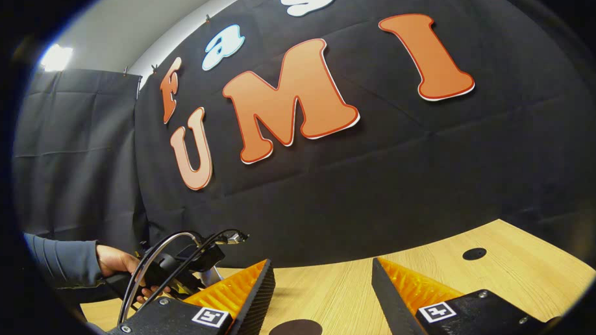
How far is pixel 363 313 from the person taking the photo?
24.4 cm

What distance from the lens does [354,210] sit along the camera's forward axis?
0.486 m

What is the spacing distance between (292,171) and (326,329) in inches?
16.69

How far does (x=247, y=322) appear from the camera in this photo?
0.072 metres

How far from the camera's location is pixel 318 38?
477 mm

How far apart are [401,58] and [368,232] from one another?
495 millimetres

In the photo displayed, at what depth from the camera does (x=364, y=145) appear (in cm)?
45.4

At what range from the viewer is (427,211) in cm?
40.3

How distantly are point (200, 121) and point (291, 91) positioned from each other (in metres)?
0.398

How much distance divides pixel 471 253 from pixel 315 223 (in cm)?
39.5

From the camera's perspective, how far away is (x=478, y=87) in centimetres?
30.1

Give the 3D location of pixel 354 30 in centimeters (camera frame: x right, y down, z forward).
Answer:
(13.7, -41.7, 42.9)

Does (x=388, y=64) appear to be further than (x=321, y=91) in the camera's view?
No

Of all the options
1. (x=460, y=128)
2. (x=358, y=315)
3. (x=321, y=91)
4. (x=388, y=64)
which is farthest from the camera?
(x=321, y=91)

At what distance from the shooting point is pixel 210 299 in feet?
0.277

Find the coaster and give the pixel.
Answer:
(295, 333)

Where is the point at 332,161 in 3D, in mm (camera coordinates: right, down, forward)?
(83, -15, 495)

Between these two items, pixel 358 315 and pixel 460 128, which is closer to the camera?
pixel 358 315
